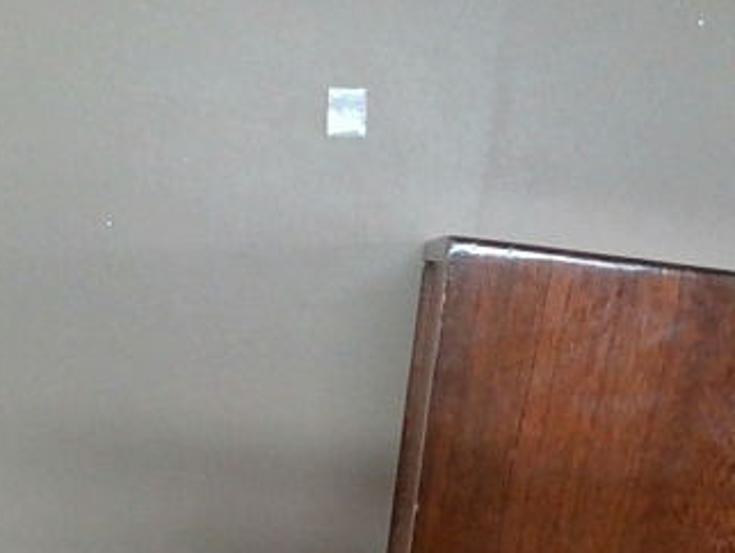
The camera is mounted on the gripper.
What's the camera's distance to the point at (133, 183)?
roughly 573 millimeters
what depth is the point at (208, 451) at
roughly 575 millimeters
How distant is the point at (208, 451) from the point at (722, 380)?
roughly 336 millimeters
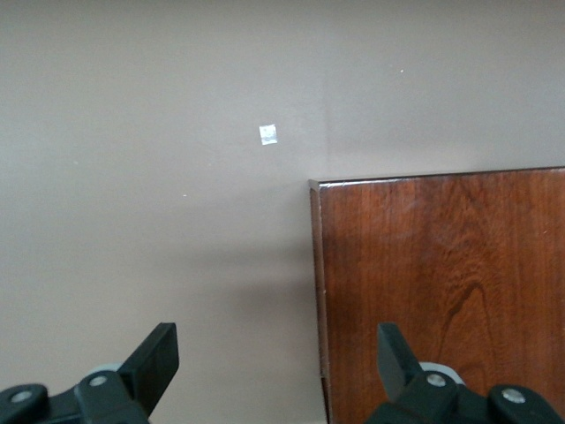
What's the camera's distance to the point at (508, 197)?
roughly 344 millimeters
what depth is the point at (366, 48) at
roughly 529 millimeters
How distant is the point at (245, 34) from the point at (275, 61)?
roughly 62 millimeters
